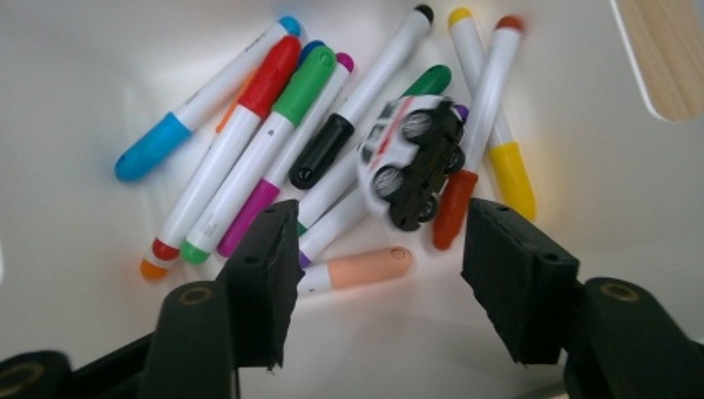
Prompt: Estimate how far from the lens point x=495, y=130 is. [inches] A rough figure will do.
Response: Seen from the camera, point x=495, y=130 lies at a depth of 8 in.

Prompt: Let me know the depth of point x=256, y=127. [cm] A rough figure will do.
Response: Point x=256, y=127 appears at a camera distance of 21 cm.

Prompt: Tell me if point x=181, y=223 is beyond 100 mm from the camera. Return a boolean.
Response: true

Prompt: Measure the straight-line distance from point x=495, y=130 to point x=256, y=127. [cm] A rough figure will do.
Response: Point x=495, y=130 and point x=256, y=127 sit about 14 cm from each other.

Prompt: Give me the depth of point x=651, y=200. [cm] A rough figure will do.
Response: From the viewpoint of this photo, point x=651, y=200 is 14 cm away.

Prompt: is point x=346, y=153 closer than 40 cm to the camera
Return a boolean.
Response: true

